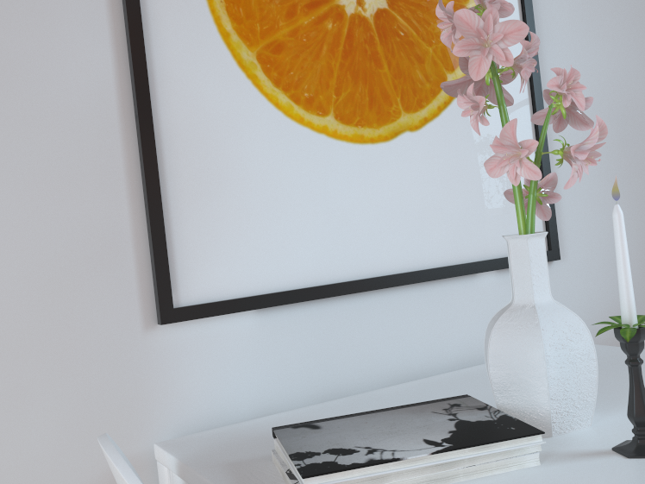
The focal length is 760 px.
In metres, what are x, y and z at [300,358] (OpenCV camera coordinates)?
(-0.04, 0.19, 1.23)

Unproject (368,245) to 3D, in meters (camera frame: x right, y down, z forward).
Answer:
(0.08, 0.01, 1.29)

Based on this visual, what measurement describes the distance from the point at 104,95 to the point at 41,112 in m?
0.09

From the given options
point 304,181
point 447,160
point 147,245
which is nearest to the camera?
point 147,245

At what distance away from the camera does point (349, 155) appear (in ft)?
4.19

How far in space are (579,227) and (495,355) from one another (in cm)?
71

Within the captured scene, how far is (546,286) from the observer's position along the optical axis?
36.9 inches

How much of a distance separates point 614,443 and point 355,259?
21.3 inches

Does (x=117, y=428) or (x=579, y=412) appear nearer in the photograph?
(x=579, y=412)

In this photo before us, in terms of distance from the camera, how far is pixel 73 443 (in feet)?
3.49

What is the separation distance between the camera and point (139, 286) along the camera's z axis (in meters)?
1.11

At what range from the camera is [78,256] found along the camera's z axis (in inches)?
42.4

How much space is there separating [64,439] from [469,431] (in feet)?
1.86

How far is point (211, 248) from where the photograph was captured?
1.16 m

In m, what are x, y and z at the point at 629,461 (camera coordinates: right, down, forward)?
(0.32, 0.23, 0.79)

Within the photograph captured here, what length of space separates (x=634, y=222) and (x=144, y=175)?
1056 millimetres

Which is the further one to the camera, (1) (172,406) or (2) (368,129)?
(2) (368,129)

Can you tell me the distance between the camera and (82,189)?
42.6 inches

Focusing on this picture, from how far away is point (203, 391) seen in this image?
1.15 meters

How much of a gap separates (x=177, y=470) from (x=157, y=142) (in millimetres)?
461

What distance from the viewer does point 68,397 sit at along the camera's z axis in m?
1.06

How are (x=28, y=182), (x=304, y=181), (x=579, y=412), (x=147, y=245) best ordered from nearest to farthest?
(x=579, y=412)
(x=28, y=182)
(x=147, y=245)
(x=304, y=181)
